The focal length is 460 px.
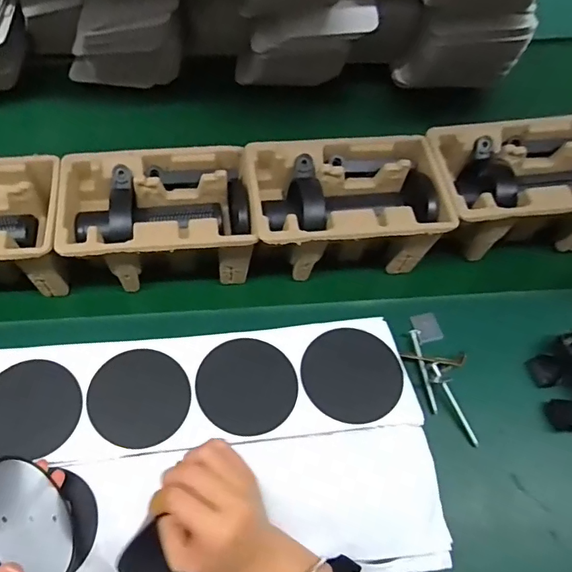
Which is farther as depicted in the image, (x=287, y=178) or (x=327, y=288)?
(x=327, y=288)

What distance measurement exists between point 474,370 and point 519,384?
0.05m

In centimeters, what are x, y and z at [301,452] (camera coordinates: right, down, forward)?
(1.3, 15.4, 41.1)

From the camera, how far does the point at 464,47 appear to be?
0.78 m

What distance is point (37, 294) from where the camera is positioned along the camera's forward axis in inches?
21.88

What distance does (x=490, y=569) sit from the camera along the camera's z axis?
18.04 inches

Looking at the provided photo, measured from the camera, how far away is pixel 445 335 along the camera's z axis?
581 millimetres

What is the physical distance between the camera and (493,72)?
0.81 m

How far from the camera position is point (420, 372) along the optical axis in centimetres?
55.4

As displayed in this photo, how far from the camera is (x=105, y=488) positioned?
14.47 inches

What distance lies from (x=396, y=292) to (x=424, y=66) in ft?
1.21

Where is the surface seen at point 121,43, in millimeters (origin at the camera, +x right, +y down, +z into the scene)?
(-255, -362, 730)

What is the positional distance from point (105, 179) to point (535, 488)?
0.58 m

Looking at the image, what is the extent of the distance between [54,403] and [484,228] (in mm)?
527

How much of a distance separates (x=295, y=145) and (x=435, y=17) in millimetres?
337

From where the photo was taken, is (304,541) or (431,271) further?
(431,271)

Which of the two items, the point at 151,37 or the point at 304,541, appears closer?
the point at 304,541

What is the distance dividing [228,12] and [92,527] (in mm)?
754

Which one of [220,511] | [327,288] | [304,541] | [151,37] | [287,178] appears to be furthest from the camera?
[151,37]

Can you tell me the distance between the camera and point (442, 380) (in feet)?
1.77

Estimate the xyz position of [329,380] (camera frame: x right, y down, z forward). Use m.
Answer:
(0.038, 0.092, 0.437)

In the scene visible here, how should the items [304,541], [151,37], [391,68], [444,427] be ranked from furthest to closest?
[391,68]
[151,37]
[444,427]
[304,541]

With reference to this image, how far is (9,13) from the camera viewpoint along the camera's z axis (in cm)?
72.0
